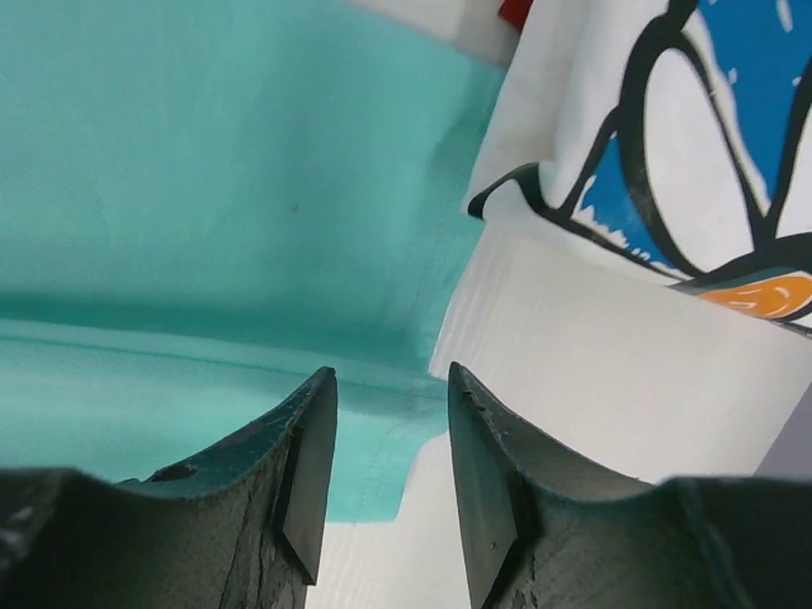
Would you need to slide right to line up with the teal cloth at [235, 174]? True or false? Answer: False
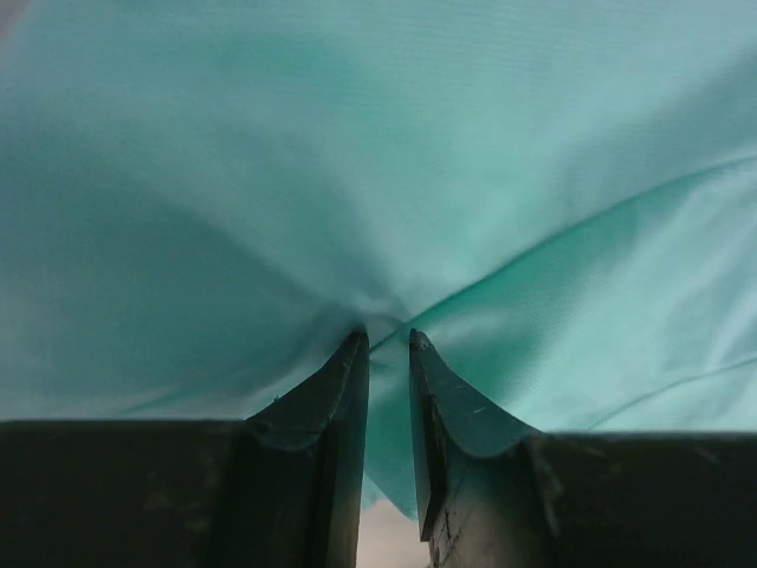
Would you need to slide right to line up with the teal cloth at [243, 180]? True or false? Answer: False
